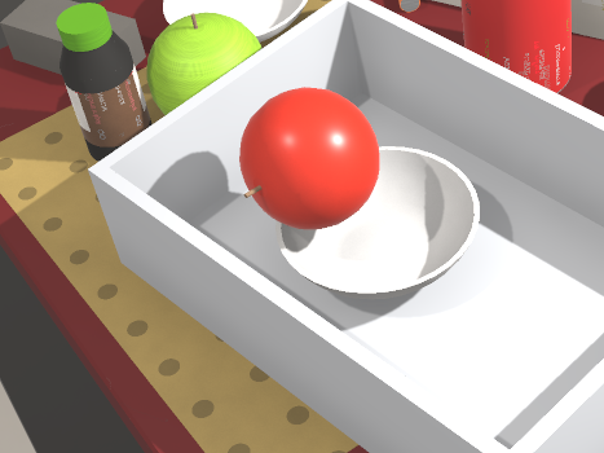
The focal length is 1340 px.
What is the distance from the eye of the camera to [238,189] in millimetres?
810

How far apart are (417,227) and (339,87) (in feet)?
0.41

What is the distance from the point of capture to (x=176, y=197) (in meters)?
0.78

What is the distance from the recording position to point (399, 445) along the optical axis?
632 mm

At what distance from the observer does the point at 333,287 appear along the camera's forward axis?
70.1 cm

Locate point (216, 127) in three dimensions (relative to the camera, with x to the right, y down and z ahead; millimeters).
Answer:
(-49, -57, 776)

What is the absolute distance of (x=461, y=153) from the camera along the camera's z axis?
0.80m

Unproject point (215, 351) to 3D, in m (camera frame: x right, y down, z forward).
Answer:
(-0.047, 0.067, 0.728)

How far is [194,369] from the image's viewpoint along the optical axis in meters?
0.72

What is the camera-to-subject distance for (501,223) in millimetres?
758

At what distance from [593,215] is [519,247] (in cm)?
4.6

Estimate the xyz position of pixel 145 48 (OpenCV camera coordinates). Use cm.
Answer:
(-10.8, -12.2, 92.8)

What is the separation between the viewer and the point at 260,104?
793mm

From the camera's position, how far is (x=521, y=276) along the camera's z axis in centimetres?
72.8
